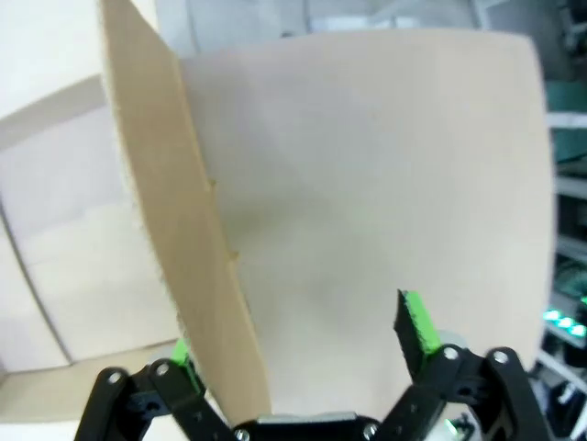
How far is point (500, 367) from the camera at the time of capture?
0.083m

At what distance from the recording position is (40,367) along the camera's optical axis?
0.950 feet

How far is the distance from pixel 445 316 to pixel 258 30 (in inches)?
41.50

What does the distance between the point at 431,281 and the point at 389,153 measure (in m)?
0.165

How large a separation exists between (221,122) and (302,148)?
0.079 meters

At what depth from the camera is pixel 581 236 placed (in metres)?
1.444

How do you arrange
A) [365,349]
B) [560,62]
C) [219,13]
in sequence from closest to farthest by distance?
[365,349] < [219,13] < [560,62]

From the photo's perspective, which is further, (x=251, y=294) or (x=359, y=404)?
(x=359, y=404)

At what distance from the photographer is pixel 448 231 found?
0.368 meters

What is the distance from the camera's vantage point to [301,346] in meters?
0.359

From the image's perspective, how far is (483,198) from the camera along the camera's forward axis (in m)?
0.370

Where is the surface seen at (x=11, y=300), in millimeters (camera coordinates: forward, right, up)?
(266, -315, -82)

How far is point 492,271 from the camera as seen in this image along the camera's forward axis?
0.401m

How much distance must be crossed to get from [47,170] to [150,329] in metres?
0.191

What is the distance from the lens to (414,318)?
4.74 inches

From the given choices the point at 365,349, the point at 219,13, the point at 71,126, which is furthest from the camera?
the point at 219,13

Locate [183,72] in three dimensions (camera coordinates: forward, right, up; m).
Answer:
(0.269, -0.100, 0.140)

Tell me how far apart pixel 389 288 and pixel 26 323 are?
0.423 meters

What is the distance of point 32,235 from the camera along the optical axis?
26.1cm

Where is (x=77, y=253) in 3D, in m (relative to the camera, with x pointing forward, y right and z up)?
(0.278, -0.213, -0.026)

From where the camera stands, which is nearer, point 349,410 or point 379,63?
point 379,63

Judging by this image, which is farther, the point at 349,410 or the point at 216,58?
the point at 349,410

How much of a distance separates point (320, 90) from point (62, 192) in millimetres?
266
